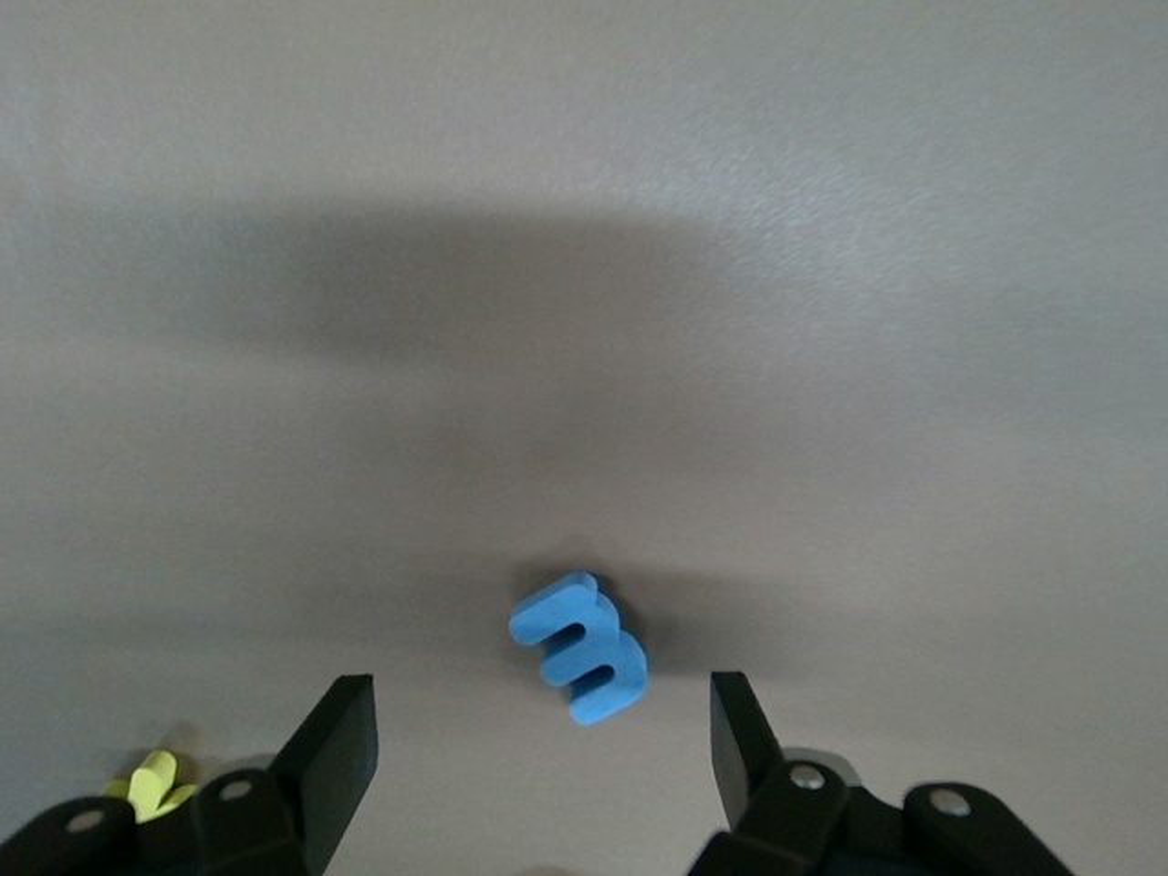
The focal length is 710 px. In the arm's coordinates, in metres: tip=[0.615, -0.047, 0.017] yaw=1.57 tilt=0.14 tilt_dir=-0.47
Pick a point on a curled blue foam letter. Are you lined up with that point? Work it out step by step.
Curled blue foam letter: at (590, 656)
Where the gripper would land: (548, 661)
Gap right in the picture ≈ 0.011 m
Gap up in the picture ≈ 0.002 m
Picture right, in the arm's axes = (cos(yaw), sin(yaw)) = (cos(1.57), sin(1.57)) = (0.001, 1.000)
Picture up, in the arm's axes = (-sin(yaw), cos(yaw)) = (-1.000, 0.001)
Move = gap right * picture right + gap up * picture up = 0.011 * (0.001, 1.000) + 0.002 * (-1.000, 0.001) = (-0.002, 0.011) m
Target = tip + move = (0.615, -0.047) + (-0.002, 0.011) = (0.613, -0.036) m
Length of the move = sqrt((-0.002)^2 + 0.011^2) = 0.011 m
Lined up (within 0.02 m)? 0.011 < 0.02, so yes
